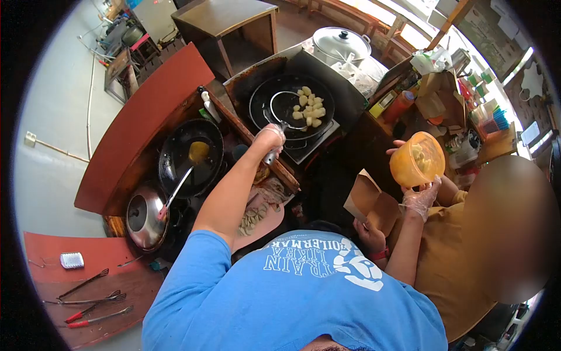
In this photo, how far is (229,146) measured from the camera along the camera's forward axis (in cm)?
70.8

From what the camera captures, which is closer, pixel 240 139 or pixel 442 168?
pixel 442 168

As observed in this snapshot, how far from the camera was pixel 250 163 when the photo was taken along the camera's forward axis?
425 millimetres

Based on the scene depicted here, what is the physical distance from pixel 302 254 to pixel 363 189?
237mm

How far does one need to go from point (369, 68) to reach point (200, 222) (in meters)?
1.237

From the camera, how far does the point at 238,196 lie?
397 millimetres

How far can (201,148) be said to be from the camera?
2.166 ft

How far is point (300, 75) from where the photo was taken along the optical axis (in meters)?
0.702

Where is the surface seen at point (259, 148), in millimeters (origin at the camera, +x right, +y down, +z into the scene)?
(-76, -81, 436)

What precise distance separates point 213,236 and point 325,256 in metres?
0.231

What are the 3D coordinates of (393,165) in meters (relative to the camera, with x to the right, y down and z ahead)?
(0.314, -0.048, 0.483)

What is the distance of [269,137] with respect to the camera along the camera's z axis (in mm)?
450

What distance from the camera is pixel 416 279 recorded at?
1.085 ft

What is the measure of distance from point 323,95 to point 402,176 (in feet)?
1.550

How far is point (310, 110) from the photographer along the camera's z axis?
0.728 m

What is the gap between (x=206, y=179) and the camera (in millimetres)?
685

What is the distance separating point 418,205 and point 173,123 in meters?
0.897

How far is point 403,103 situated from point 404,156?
1.123ft

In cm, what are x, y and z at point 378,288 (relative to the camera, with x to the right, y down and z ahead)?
(14.2, 17.2, 22.7)

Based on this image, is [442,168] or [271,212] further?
[271,212]
